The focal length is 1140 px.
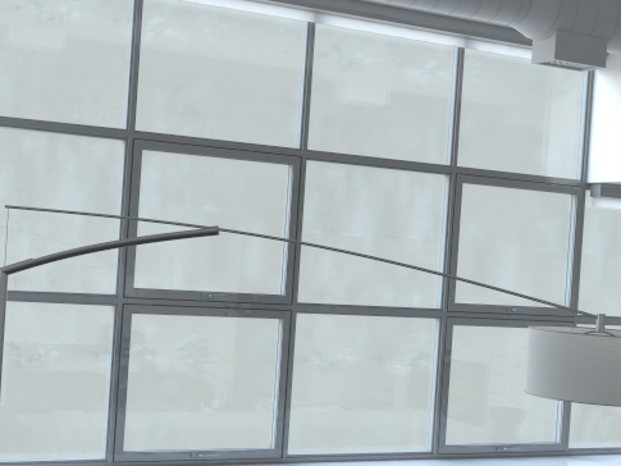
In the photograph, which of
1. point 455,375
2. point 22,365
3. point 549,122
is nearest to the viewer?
point 22,365

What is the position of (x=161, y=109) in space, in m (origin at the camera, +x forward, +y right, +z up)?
(21.21, -2.77, 2.30)

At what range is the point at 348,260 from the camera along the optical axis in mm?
23605

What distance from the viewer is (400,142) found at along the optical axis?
2536 cm

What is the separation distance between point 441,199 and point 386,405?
485cm

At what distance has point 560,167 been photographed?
2679 centimetres

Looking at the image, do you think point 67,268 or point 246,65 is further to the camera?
point 246,65

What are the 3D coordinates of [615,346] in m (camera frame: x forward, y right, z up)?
(3.29, 0.88, -0.33)

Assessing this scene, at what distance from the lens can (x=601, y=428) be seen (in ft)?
90.2

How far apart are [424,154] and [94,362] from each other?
9473 millimetres

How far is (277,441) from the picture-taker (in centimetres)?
564

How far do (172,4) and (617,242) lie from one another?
1260cm

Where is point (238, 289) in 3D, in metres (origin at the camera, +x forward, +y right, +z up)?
(22.35, -1.42, -1.13)

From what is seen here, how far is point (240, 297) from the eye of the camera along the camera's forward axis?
554 centimetres

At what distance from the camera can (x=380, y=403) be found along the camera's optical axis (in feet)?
79.5

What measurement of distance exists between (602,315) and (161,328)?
701 inches

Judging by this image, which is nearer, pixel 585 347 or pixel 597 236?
pixel 585 347

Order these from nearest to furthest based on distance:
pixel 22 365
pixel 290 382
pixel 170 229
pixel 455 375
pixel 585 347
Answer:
pixel 585 347 < pixel 290 382 < pixel 22 365 < pixel 170 229 < pixel 455 375

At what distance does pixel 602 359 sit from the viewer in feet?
10.8

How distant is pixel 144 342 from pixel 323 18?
50.3ft

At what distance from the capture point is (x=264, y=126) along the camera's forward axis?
23099mm

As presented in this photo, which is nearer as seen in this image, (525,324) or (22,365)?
(525,324)

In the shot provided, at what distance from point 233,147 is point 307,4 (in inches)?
31.2
